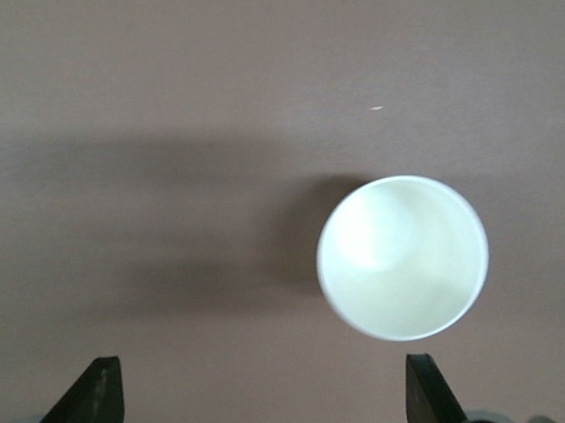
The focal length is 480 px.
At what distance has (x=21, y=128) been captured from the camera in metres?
0.302

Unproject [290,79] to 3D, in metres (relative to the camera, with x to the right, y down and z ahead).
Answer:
(0.005, -0.081, 0.290)

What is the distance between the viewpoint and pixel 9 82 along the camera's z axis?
29.8 cm

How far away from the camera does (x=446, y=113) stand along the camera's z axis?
288mm

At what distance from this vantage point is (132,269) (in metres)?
0.310

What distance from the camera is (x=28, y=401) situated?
1.068 ft

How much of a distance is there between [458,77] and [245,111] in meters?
0.131

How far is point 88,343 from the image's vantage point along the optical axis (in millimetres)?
318

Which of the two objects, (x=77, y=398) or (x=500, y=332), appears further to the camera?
(x=500, y=332)

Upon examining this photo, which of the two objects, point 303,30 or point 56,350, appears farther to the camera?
point 56,350

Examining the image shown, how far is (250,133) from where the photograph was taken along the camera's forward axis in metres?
0.296

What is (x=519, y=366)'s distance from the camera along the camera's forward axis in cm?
30.7

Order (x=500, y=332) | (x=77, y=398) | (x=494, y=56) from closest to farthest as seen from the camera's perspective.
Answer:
(x=77, y=398) < (x=494, y=56) < (x=500, y=332)

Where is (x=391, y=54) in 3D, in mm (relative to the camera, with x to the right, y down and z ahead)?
(66, -95, 285)

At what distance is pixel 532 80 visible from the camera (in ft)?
0.927

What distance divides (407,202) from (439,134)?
4.8 centimetres

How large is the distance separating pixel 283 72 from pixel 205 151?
68 mm

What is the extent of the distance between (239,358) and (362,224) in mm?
117

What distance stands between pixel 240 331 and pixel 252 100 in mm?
146

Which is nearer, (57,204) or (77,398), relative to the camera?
(77,398)

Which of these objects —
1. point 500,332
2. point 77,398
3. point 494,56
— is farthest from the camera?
point 500,332

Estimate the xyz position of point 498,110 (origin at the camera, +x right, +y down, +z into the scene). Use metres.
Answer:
(0.132, -0.062, 0.286)

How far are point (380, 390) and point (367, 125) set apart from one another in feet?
0.556
